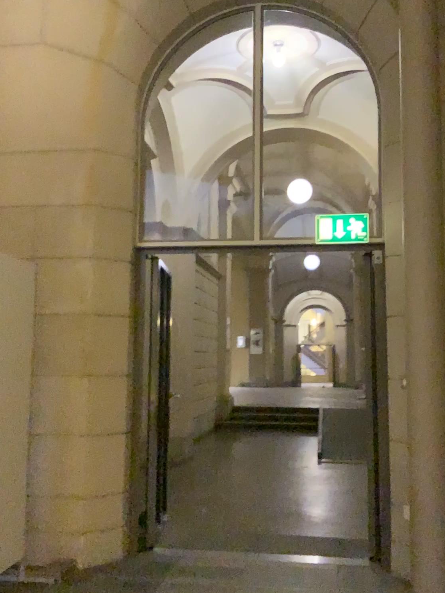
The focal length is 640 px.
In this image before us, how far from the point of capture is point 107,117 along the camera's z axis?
178 inches

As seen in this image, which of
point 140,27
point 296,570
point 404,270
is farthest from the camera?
point 140,27

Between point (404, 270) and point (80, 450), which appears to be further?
point (80, 450)

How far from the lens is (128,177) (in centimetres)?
454

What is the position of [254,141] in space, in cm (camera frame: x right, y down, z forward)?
(23, -113, 462)

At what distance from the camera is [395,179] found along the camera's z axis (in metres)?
4.03

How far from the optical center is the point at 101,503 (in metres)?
4.30

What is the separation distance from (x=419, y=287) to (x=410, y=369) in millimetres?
430

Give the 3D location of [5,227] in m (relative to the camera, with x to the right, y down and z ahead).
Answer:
(-1.51, -0.48, 4.51)

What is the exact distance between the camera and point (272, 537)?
15.6 feet

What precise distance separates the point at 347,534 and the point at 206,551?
3.72 feet

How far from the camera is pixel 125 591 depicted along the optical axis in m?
3.73

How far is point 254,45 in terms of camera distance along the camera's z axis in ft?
15.2

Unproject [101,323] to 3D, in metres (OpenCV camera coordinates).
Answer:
(-0.83, 0.19, 4.42)

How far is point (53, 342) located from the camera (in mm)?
4324

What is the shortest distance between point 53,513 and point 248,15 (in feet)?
12.2

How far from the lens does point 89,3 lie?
15.1 ft

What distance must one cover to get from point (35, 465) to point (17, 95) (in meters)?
2.57

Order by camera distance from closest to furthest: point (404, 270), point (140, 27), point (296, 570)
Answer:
1. point (404, 270)
2. point (296, 570)
3. point (140, 27)

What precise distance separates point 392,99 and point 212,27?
149cm

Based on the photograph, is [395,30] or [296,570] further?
[296,570]

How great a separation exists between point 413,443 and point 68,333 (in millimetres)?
2339
